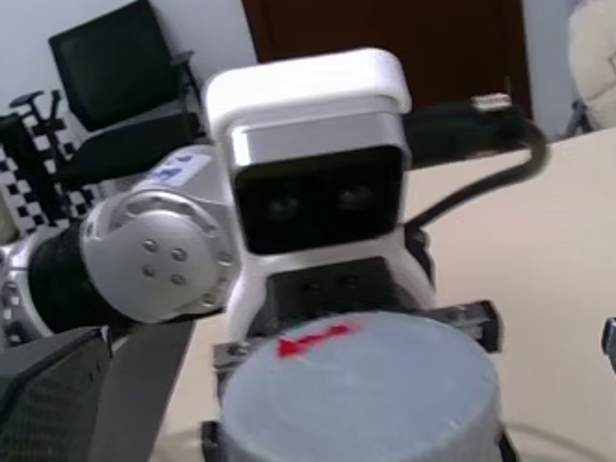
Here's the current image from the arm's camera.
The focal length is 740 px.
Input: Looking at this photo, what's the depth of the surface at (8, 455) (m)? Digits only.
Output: 0.068
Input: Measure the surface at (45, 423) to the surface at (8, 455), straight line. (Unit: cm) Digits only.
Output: 0.9
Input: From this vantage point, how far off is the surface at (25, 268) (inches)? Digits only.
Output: 12.7
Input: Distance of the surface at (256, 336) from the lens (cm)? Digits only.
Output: 20.7
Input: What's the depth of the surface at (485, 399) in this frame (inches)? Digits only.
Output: 4.6
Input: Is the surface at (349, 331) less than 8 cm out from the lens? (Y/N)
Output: N.
